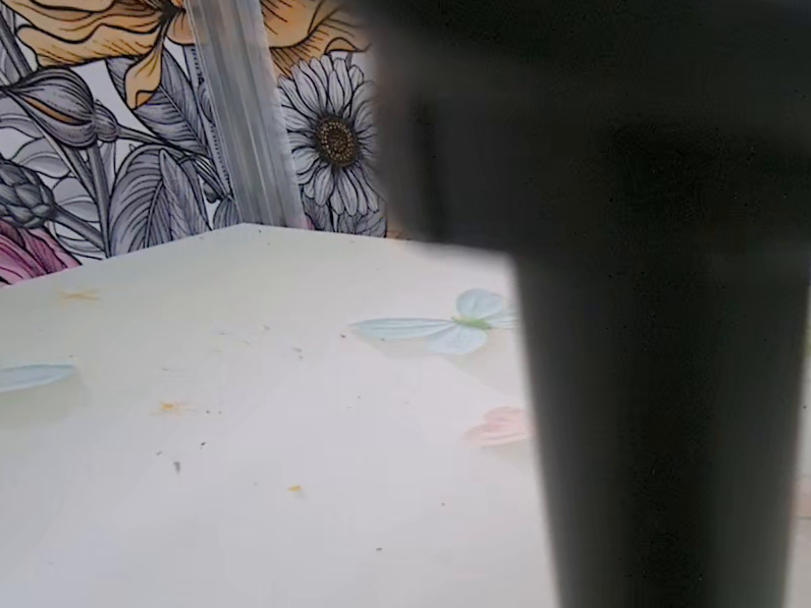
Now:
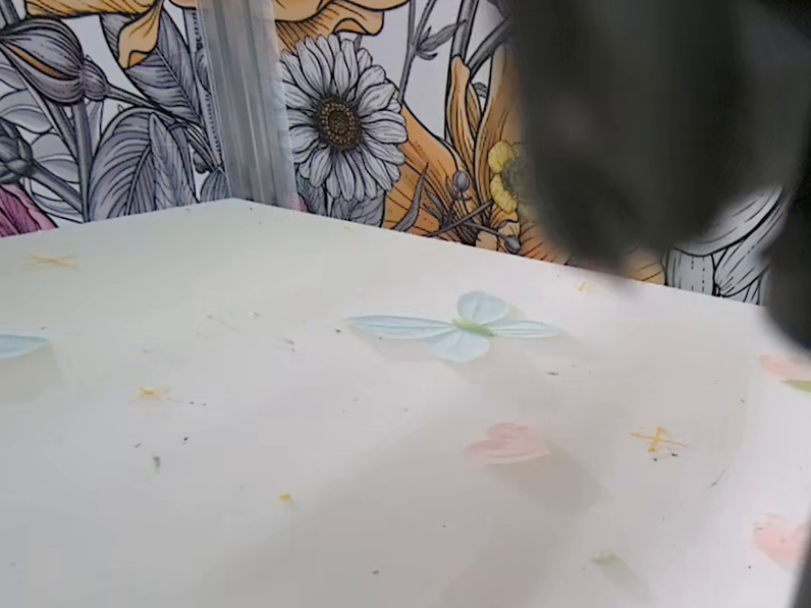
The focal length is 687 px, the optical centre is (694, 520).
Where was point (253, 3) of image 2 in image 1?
[247, 33]
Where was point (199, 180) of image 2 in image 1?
[210, 209]
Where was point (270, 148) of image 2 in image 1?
[274, 171]
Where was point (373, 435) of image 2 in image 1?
[376, 428]
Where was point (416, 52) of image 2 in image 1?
hidden
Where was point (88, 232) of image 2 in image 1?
[108, 267]
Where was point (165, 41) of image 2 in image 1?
[168, 78]
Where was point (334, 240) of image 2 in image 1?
[338, 254]
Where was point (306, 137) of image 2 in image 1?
[308, 158]
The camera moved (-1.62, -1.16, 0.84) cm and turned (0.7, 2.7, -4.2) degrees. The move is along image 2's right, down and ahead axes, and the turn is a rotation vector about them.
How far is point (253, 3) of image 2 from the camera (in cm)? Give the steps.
Match in image 1: (247, 33)
Lens distortion: small, but non-square pixels can throw off triangulation
Depth ~ 56.3 cm
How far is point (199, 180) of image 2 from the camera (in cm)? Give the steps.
Match in image 1: (210, 209)
Lens distortion: small, but non-square pixels can throw off triangulation
Depth ~ 58.4 cm
